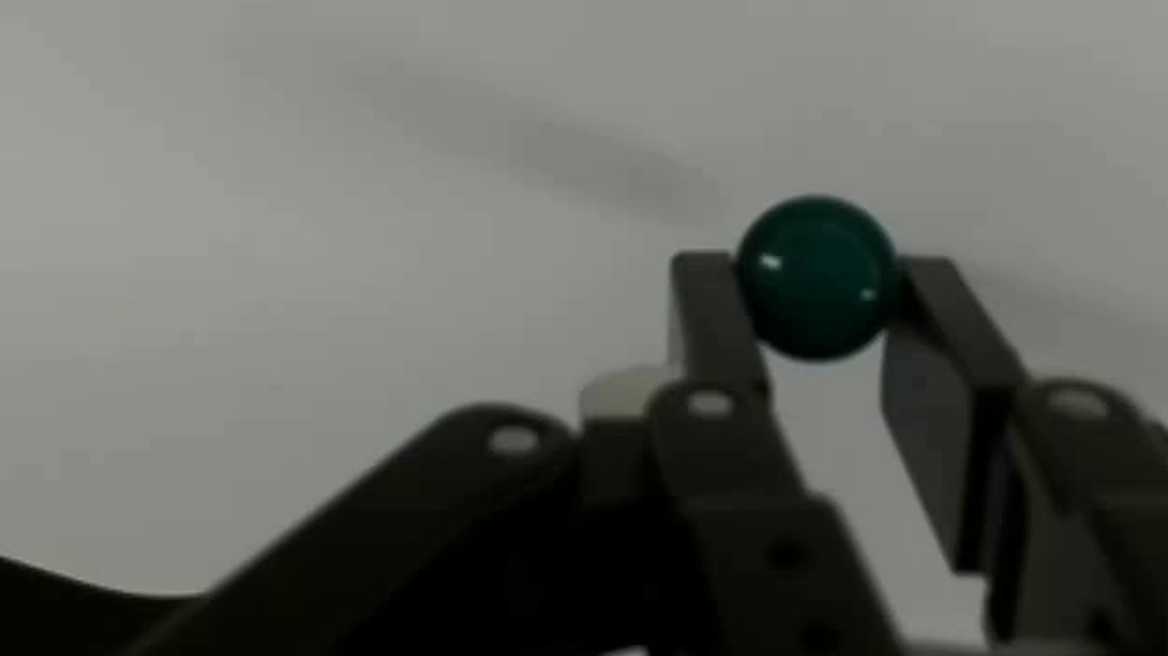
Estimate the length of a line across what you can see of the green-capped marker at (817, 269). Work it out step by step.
True size ~ 2.0 cm
Edge pixels: (794, 198), (846, 354)
Size in the image = sqrt((846 - 794)**2 + (354 - 198)**2) = 164 px
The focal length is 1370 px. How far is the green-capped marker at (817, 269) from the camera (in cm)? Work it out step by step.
Depth = focal length * true size / size in the image = 1370 * 2.0 / 164 = 16.7 cm
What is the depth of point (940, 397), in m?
0.147
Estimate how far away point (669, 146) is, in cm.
30.6
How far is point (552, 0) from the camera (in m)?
0.299
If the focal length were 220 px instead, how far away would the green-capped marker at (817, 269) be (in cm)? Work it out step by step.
Depth = focal length * true size / size in the image = 220 * 2.0 / 164 = 2.7 cm
